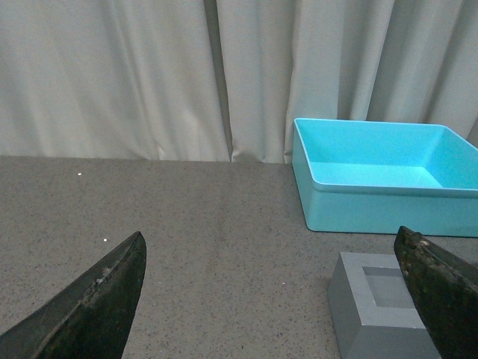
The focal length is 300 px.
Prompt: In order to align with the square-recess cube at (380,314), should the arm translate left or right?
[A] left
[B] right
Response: B

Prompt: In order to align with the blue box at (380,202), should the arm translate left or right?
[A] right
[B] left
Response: A

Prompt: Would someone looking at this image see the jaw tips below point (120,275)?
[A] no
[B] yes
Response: A

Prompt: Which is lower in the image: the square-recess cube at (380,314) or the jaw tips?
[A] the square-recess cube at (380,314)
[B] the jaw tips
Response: A

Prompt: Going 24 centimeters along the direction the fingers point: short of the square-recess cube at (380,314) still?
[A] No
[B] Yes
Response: A

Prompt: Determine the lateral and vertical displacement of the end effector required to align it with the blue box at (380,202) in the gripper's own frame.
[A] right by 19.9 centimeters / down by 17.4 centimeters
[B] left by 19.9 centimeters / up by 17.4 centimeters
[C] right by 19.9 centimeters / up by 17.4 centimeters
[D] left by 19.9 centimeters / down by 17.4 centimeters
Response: A

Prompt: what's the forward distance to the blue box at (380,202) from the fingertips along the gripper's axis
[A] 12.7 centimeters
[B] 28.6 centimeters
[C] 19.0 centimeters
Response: B

